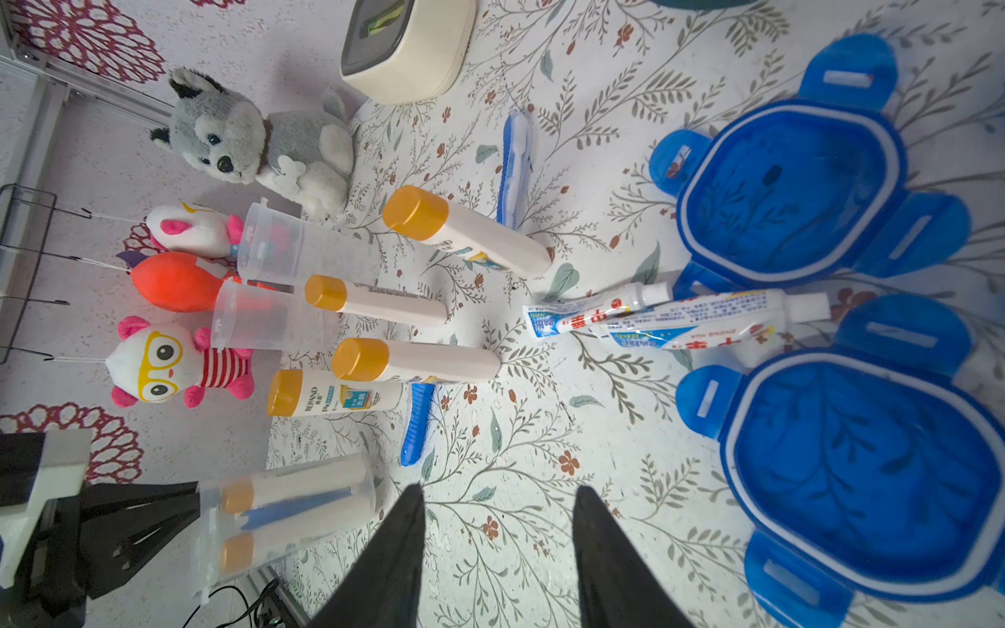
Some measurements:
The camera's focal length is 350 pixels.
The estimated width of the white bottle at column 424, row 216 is 1 inch.
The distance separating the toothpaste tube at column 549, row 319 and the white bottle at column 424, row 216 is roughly 4 inches.
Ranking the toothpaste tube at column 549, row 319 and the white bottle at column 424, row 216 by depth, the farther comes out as the toothpaste tube.
